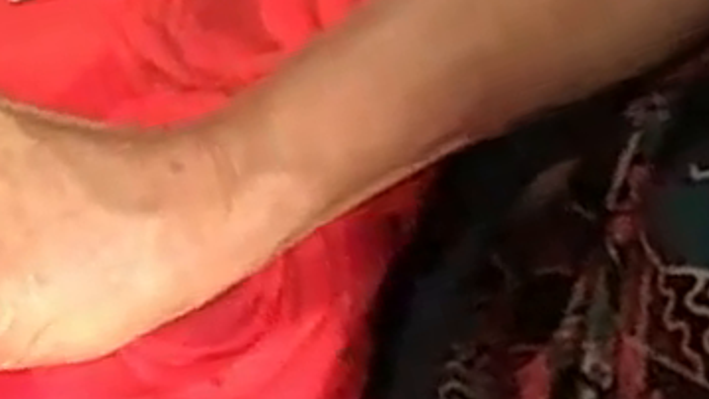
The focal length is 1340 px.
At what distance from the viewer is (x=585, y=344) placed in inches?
14.37

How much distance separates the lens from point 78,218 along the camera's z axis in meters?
0.275

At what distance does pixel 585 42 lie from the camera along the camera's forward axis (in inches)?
14.21

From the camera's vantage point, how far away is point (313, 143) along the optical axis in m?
0.306

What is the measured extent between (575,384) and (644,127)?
0.257 ft

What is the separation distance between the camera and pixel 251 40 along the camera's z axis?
403 millimetres

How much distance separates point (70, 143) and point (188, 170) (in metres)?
0.027

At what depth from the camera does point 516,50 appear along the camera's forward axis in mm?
346

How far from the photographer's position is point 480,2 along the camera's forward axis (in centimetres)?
33.7

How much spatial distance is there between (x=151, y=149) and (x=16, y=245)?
0.127ft

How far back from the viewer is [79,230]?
27.6cm

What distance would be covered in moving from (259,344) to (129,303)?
0.088m

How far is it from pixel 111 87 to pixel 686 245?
16.3 centimetres

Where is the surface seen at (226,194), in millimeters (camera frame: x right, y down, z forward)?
(-28, -1, 293)

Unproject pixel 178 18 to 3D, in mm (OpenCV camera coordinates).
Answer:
(-55, -56, 414)

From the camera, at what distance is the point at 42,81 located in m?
0.376

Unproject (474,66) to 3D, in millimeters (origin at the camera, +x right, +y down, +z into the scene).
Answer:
(30, -33, 339)
